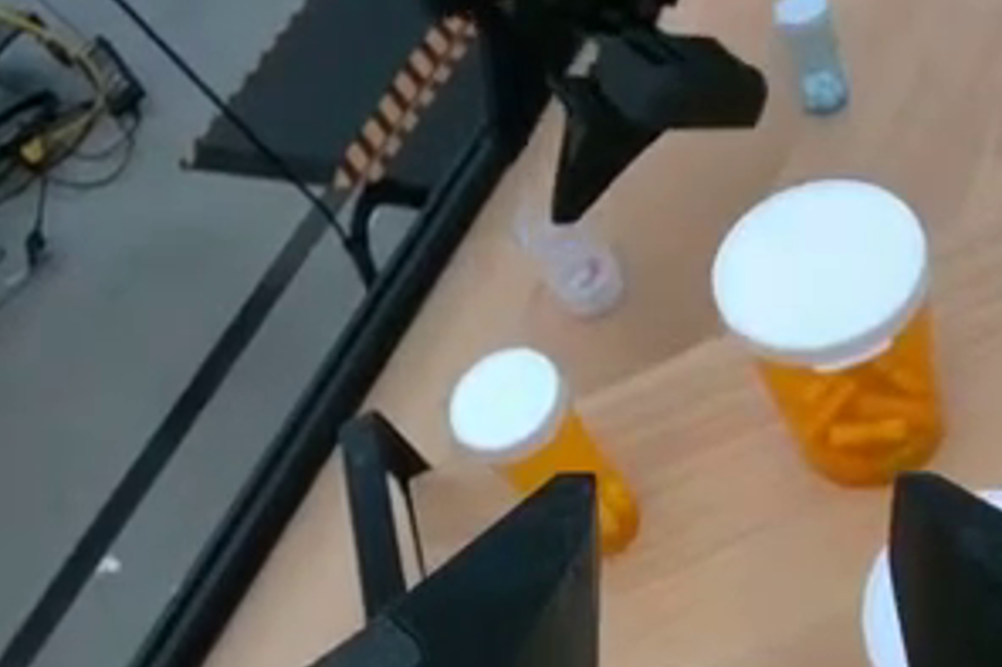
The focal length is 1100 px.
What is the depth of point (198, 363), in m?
1.95
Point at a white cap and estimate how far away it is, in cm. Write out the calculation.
Pixel: (820, 269)
Edge pixels: (712, 274), (925, 274)
Apparent size = 925 - 712 = 213 px
Physical size ≈ 4.5 cm
Depth = focal length · physical size / apparent size = 1100 · 4.5 / 213 = 23.2 cm
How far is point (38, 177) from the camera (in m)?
2.53
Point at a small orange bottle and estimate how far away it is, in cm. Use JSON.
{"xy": [519, 428], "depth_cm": 23.6}
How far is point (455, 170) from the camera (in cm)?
59.5
